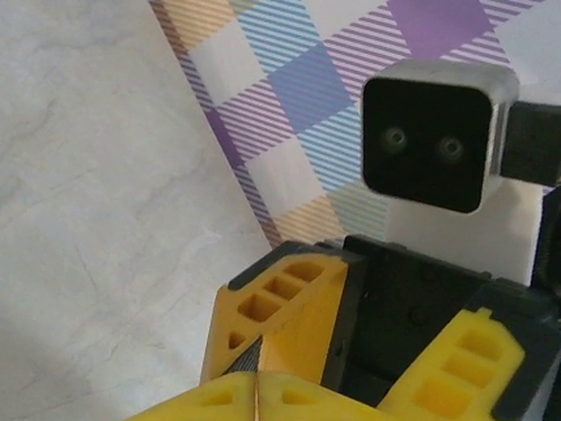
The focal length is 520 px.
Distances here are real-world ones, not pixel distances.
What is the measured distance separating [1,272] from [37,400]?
8.9cm

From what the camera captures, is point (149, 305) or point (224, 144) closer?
point (149, 305)

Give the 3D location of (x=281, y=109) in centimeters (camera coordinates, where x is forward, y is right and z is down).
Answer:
(69.6, 0.1, -13.7)

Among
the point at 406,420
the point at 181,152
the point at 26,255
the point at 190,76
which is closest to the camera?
the point at 406,420

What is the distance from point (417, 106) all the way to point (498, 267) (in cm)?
6.1

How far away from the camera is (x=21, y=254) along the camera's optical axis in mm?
358

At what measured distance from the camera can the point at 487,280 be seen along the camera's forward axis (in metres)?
0.160

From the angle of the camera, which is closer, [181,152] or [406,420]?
[406,420]

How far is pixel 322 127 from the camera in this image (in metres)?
0.683

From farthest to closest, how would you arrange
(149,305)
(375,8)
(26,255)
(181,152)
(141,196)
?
(375,8), (181,152), (141,196), (149,305), (26,255)

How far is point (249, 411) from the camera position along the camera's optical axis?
74mm

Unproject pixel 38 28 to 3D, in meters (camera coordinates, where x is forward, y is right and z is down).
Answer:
(0.462, -0.225, -0.170)

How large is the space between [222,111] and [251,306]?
0.608m

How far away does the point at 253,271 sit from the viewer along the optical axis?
0.158 meters

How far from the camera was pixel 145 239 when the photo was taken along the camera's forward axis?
475 mm

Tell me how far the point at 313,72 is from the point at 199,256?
293 millimetres

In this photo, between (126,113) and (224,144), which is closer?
(126,113)

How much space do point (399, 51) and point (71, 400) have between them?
1.694ft

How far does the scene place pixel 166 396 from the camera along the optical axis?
422 mm

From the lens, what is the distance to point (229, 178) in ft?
2.136

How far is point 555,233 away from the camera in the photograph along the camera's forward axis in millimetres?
218

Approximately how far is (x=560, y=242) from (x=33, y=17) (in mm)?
464

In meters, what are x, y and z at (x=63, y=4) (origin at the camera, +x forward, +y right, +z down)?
(0.505, -0.220, -0.209)
